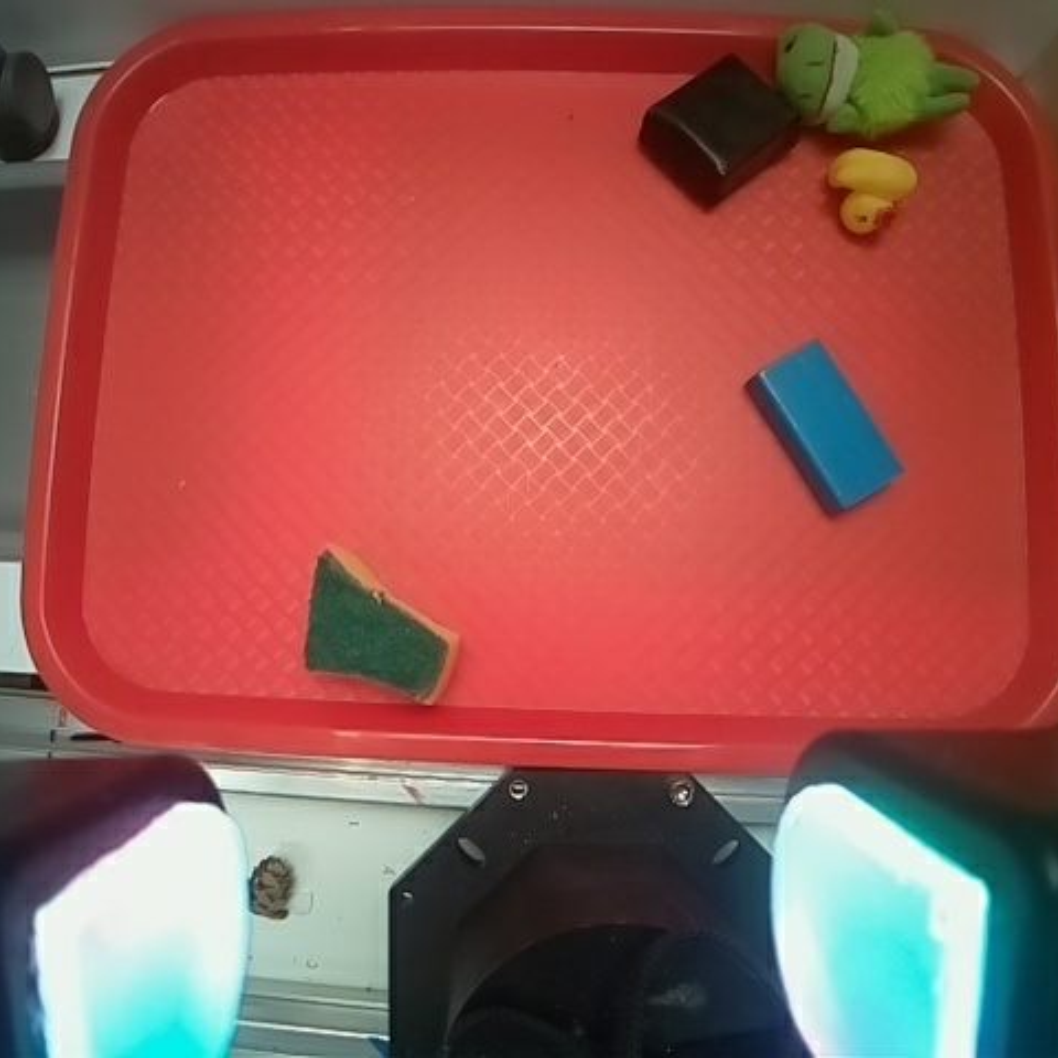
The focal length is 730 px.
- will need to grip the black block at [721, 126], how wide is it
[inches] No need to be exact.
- Approximately 2 inches.
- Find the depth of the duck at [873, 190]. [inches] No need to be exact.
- I'd estimate 11 inches.
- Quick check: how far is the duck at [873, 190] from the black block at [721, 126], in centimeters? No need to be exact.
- Estimated: 6 centimeters.
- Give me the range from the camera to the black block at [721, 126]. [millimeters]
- Looks like 278 millimeters.
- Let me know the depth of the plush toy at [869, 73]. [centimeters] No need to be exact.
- It's 27 centimeters away.
